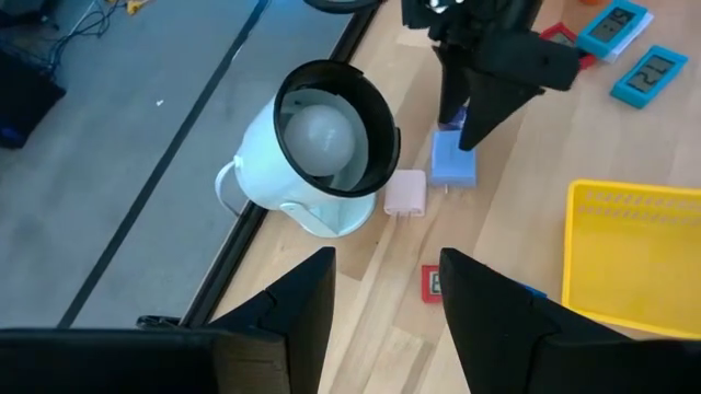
Query: If the yellow tray at (631, 279) swapped spots with whatever lies at the centre of the frame, would the yellow tray at (631, 279) head left or right?
Result: left
Query: Does the yellow tray at (631, 279) fall inside the right half of the frame?
Result: yes
